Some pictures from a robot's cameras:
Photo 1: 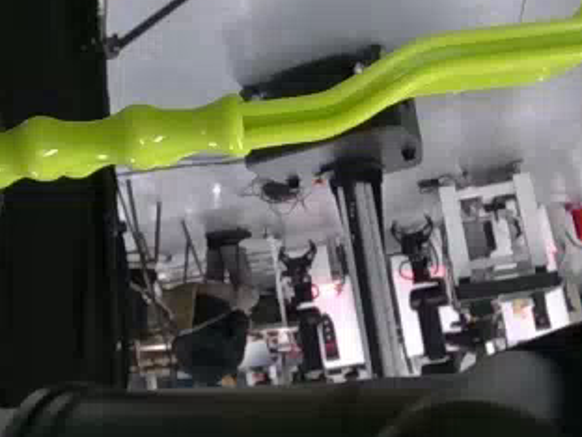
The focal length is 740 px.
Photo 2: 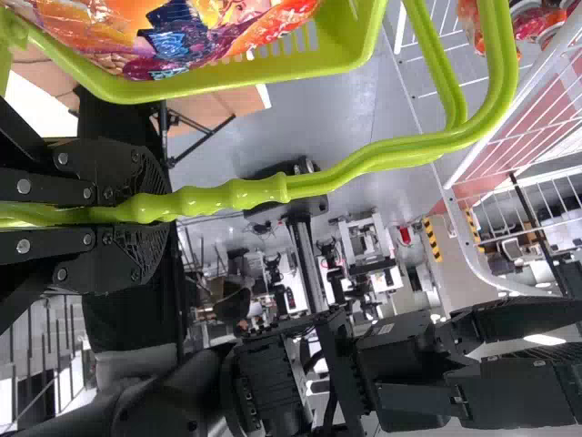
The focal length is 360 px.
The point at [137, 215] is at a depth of 14.5 cm.
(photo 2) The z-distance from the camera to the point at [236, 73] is 32.7 cm.
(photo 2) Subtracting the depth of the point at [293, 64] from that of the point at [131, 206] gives -18.3 cm.
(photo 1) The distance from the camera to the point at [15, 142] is 16.9 cm.
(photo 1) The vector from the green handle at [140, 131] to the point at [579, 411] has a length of 16.7 cm.
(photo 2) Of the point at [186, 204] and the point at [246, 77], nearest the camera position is the point at [186, 204].
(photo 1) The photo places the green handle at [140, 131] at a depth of 16.6 cm.
